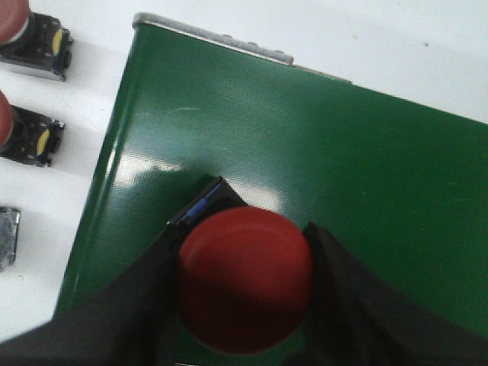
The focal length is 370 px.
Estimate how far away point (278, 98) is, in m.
0.186
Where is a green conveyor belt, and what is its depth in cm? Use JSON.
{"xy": [343, 160], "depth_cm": 18.8}
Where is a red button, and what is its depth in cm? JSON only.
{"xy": [244, 281], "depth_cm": 10.4}
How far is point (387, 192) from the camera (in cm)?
19.1
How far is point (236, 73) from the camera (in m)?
0.183
